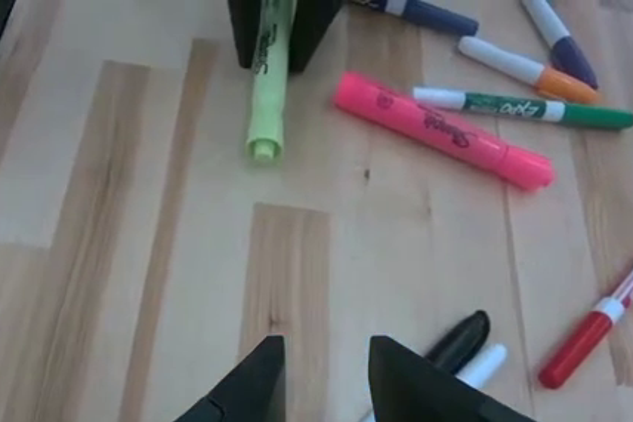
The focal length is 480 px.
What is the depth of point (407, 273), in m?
0.230
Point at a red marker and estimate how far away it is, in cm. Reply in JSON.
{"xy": [613, 305], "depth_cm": 22.7}
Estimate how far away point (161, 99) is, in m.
0.249
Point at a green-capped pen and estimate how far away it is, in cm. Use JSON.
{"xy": [580, 116], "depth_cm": 27.4}
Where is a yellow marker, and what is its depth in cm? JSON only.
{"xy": [271, 58], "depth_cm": 24.9}
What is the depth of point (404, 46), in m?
0.288
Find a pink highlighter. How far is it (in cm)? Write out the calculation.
Position in the image: (370, 101)
Opposite edges: (339, 86), (552, 179)
Span in the image = √((552 − 339)² + (179 − 86)²) = 232 px
Physical span ≈ 12.0 cm
Depth = focal length × physical span / span in the image = 480 × 12.0 / 232 = 24.8 cm
